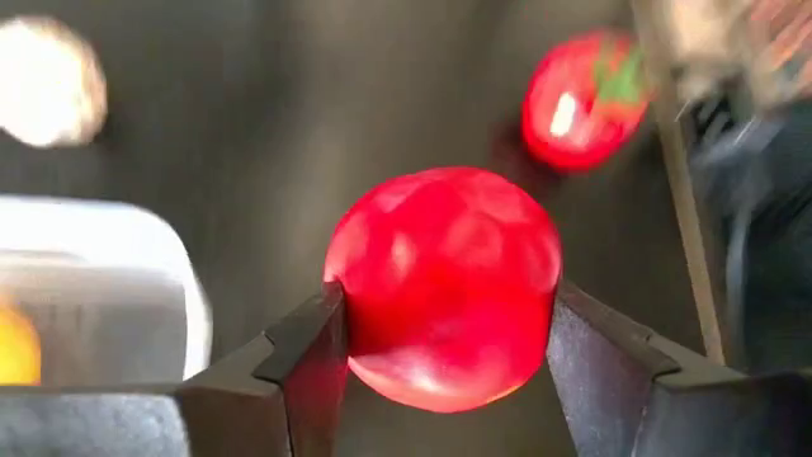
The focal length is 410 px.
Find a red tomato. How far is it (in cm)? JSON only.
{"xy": [444, 286], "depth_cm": 8.7}
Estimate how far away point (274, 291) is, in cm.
21.4
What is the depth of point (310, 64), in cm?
25.7
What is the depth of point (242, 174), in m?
0.23
